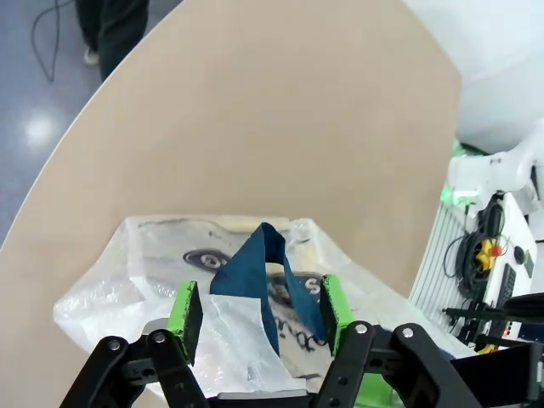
How far is the spot at pixel (478, 99) from where the picture was taken? 118.7 cm
I need to know: is the spot at pixel (337, 122) nearer the camera than the spot at pixel (152, 60) is? Reply YES or NO. NO
Is it the spot at pixel (500, 205) or the spot at pixel (348, 246) that's farther from the camera? the spot at pixel (500, 205)
What distance separates the spot at pixel (478, 99) from the spot at pixel (337, 122)? 122.7 cm
How far do you reckon the spot at pixel (291, 43) is from the spot at pixel (500, 205)? 110.4 cm
What depth does the camera see the spot at pixel (291, 43) at? 41.4 cm
